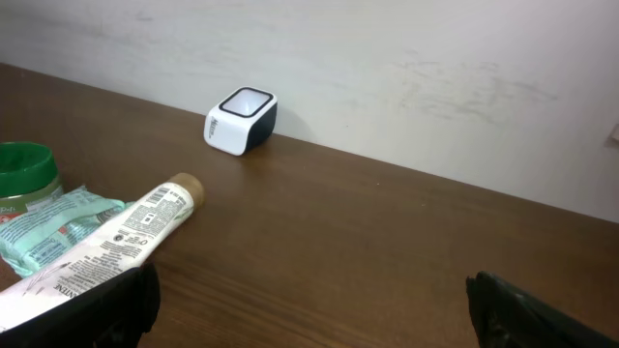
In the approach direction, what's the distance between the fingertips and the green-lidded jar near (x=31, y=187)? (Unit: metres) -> approximately 0.175 m
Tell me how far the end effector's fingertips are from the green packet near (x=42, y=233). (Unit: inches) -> approximately 11.4 in
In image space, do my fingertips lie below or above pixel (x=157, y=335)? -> above
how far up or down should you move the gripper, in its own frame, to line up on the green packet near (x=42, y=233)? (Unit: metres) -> 0.089 m down
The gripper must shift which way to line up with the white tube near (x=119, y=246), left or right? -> left
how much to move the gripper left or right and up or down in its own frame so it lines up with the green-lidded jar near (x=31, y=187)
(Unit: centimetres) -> 24.8 cm to the left, then 5.6 cm down
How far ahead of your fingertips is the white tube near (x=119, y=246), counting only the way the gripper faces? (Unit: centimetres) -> approximately 15.6 cm
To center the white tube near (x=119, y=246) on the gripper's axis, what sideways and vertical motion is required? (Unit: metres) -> 0.170 m to the left, then 0.106 m down
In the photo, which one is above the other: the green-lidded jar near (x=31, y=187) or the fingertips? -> the green-lidded jar near (x=31, y=187)
